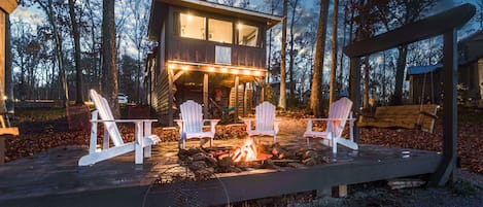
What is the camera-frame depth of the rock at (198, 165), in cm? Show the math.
Opposite edges: (190, 166), (206, 165)
Actual span across the view ≈ 17.7 cm
Apparent span = √((206 − 190)² + (166 − 165)²) = 16 px
Focal length ≈ 260 px
Distance from the camera = focal length × actual span / apparent span = 260 × 17.7 / 16 = 287.6 cm
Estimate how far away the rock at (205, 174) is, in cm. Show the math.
Opposite edges: (194, 174), (213, 173)
Actual span across the view ≈ 16.7 cm
Apparent span = √((213 − 194)² + (174 − 173)²) = 19 px
Distance from the camera = focal length × actual span / apparent span = 260 × 16.7 / 19 = 228.5 cm
